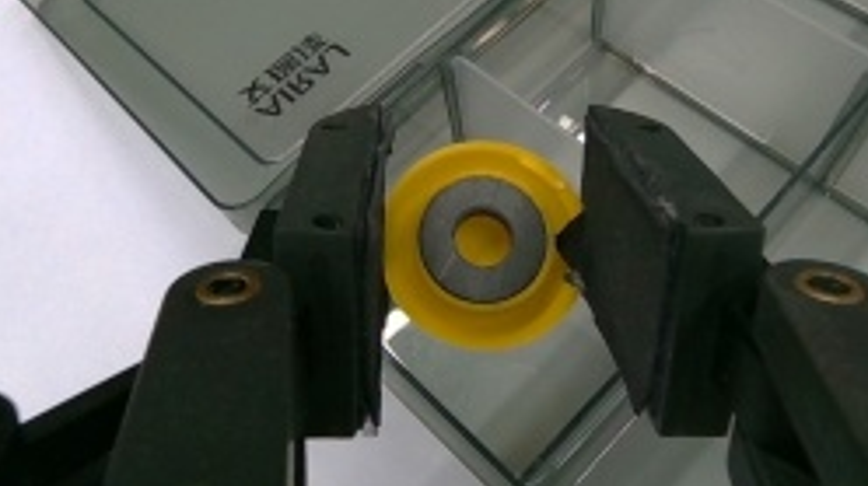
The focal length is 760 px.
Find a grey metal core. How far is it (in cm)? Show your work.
Position in the image: (481, 197)
Edges: (421, 241), (547, 241)
Apparent size = 547 - 421 = 126 px
Real size: about 1.6 cm
Distance = focal length * real size / apparent size = 760 * 1.6 / 126 = 9.7 cm
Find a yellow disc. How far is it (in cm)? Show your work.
Position in the image: (502, 323)
Edges: (483, 145), (483, 347)
Apparent size = 347 - 145 = 202 px
Real size: about 2.6 cm
Distance = focal length * real size / apparent size = 760 * 2.6 / 202 = 9.8 cm
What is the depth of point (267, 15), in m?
0.216
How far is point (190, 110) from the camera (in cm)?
19.9
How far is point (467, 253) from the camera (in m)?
0.095
